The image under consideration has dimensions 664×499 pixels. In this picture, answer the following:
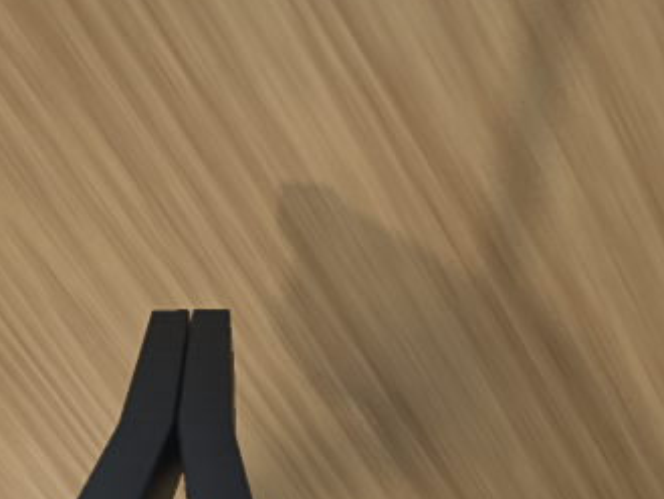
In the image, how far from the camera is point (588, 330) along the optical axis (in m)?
0.238

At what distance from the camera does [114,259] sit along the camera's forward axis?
0.253 metres

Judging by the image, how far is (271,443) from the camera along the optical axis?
280mm

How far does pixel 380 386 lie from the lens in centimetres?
26.0

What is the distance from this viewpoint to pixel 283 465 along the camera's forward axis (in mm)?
284

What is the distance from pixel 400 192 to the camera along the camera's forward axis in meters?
0.226
